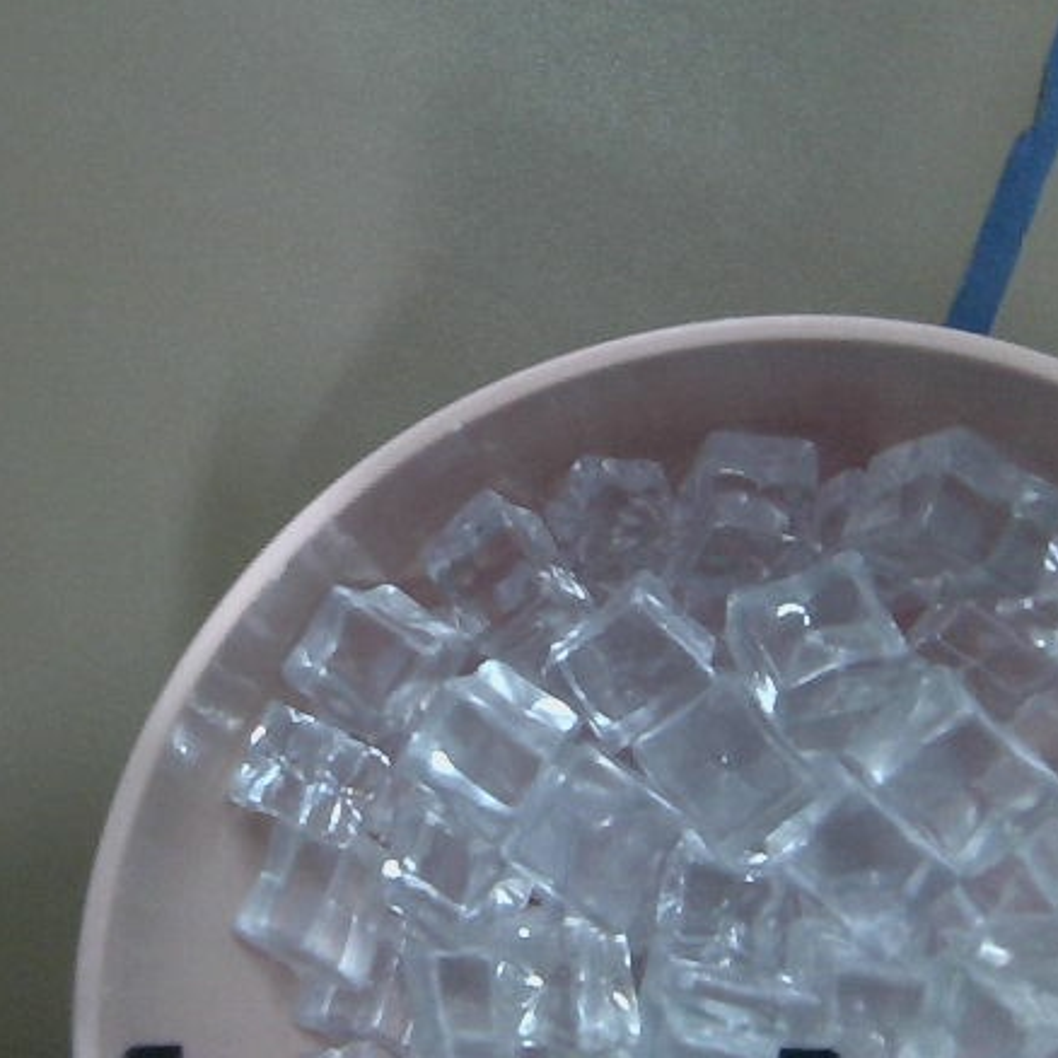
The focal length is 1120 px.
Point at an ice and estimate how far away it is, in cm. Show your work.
Location: (636, 658)
Endpoints: (580, 708), (686, 617)
Size in the image = sqrt((686 - 580)^2 + (708 - 617)^2) = 140 px
Actual size ≈ 2.5 cm
Distance from the camera = focal length * actual size / size in the image = 1120 * 2.5 / 140 = 20.0 cm
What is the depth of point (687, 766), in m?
0.195
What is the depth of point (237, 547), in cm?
25.3
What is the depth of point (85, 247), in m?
0.255
